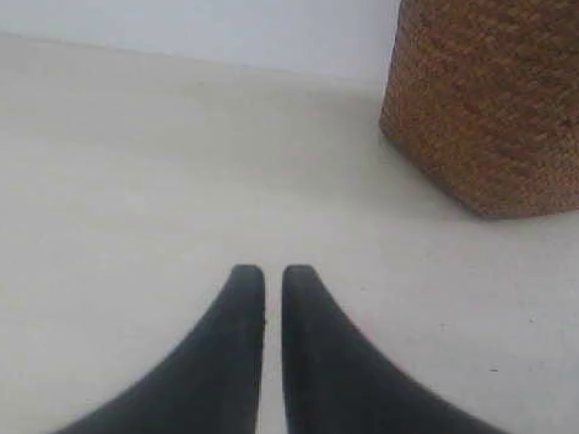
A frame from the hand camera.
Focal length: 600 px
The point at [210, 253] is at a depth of 41.2 cm.
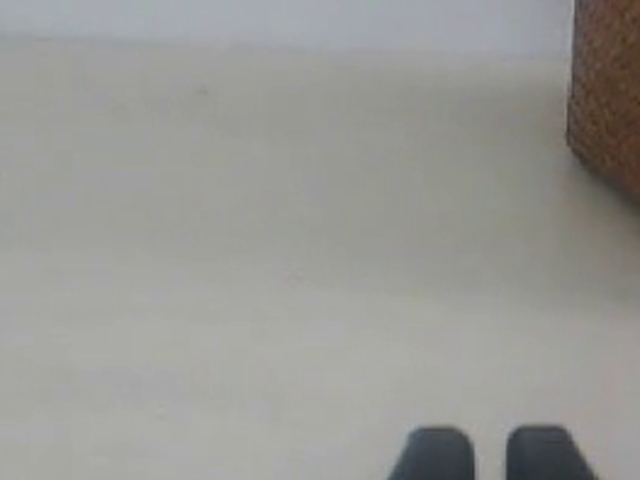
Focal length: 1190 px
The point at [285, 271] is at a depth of 49.4 cm.
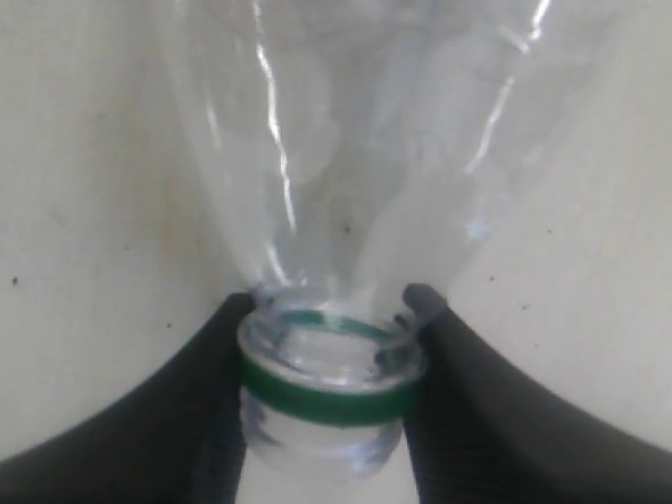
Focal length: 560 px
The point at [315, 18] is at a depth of 11.1 cm.
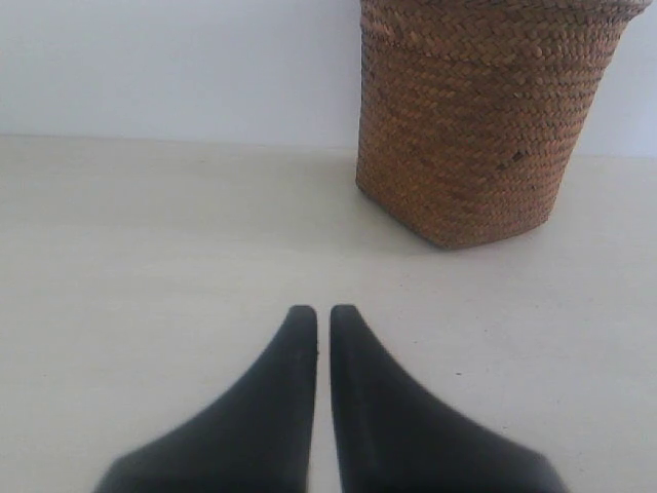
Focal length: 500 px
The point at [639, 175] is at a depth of 67.8 cm.
